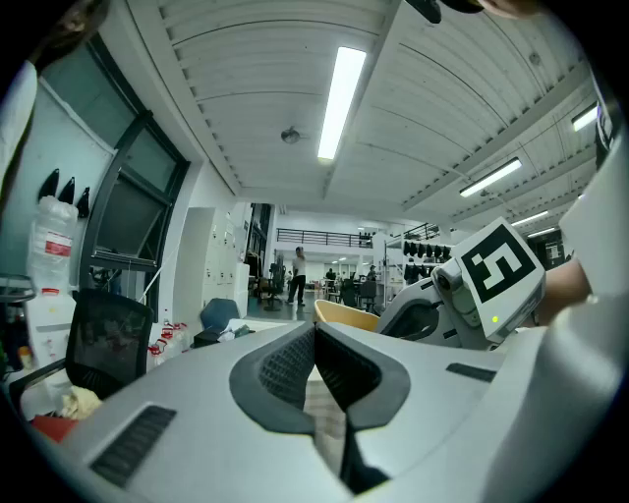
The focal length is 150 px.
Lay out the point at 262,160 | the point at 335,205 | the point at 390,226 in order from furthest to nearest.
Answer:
the point at 390,226 → the point at 335,205 → the point at 262,160

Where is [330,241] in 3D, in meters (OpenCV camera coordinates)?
(0.522, -0.311, 5.002)

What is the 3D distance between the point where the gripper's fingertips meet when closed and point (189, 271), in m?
2.071

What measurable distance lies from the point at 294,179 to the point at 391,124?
1.999 meters

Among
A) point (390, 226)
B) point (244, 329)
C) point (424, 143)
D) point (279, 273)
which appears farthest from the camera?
point (390, 226)

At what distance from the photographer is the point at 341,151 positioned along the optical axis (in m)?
1.867

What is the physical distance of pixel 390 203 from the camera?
352.1 centimetres

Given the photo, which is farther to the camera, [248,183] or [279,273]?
[279,273]

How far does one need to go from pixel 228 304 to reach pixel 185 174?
2.007 m

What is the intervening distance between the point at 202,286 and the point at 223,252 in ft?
2.000

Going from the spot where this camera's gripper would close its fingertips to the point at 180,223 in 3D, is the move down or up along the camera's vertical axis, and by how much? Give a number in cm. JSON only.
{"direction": "up", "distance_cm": 41.0}

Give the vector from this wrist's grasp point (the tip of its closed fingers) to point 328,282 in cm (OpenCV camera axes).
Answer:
(42.3, 98.3, 458.7)

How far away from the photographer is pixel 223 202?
8.527 ft

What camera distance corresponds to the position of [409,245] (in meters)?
2.729

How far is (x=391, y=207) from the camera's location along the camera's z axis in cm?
351.7

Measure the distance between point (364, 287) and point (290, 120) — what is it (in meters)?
3.811

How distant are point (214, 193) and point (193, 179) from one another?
551 mm

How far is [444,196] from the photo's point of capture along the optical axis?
280.0 centimetres

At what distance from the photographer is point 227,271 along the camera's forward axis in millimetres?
2094

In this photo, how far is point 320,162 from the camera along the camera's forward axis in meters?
2.360

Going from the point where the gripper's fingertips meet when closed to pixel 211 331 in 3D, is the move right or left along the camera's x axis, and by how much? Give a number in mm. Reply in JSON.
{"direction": "left", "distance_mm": 552}

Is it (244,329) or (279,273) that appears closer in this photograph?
(244,329)

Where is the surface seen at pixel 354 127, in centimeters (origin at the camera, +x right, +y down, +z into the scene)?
(46.3, -146.7, 143.9)

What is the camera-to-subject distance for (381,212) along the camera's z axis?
11.474 ft

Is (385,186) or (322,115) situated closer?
(322,115)

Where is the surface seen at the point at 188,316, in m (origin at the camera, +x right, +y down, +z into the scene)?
(-1.541, 0.809, 1.388)

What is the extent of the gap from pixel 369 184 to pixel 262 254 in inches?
143.30
